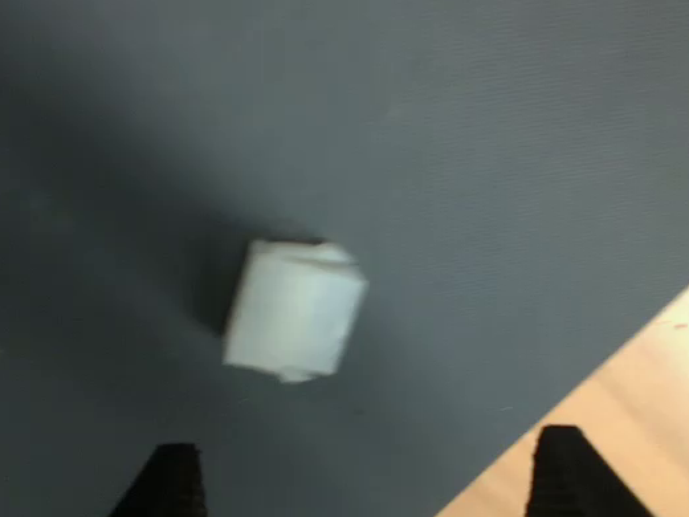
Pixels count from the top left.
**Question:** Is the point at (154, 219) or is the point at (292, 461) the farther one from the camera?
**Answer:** point at (292, 461)

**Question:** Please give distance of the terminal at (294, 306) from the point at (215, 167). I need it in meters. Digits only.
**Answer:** 0.032

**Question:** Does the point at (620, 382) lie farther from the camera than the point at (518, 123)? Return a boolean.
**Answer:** True

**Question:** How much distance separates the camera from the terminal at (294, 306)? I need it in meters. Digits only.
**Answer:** 0.161

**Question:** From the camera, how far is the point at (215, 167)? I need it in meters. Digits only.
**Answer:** 0.159

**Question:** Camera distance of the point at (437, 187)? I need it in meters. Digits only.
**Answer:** 0.170

